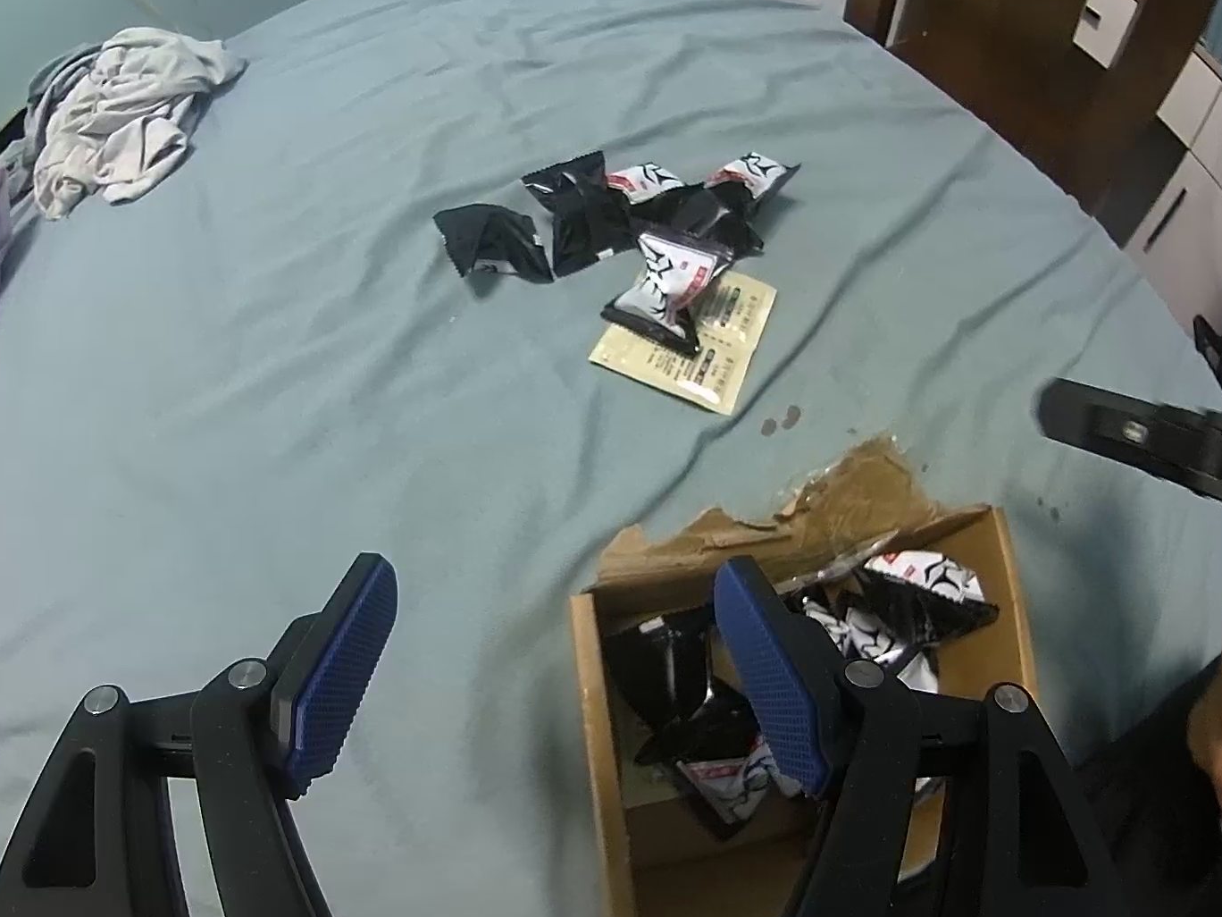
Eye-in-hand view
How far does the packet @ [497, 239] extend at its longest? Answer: 0.056 m
